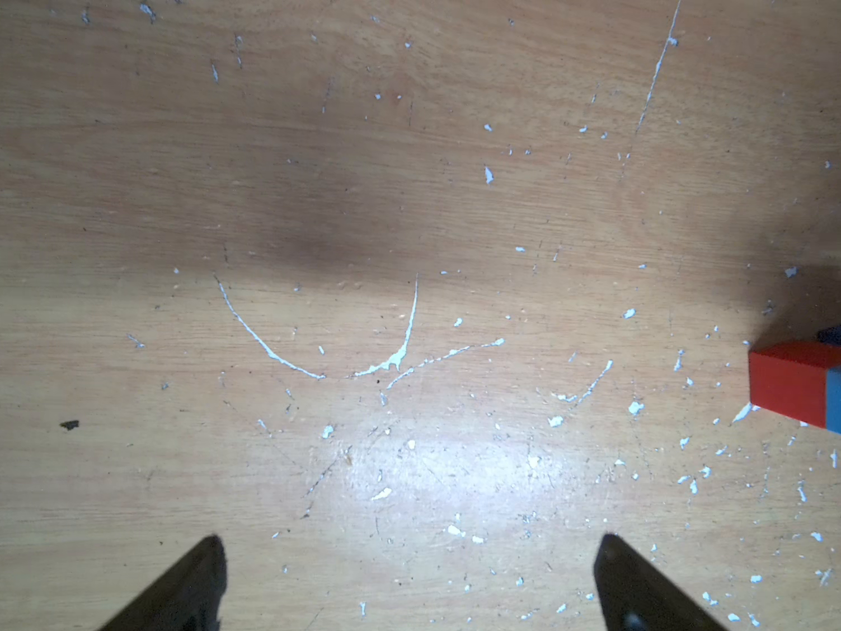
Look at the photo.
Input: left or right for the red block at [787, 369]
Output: right
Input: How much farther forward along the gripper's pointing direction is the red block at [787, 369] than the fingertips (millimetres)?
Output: 120 millimetres ahead.
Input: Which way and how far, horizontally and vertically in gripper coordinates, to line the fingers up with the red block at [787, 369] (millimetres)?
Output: Move the gripper 222 millimetres right and 24 millimetres down.
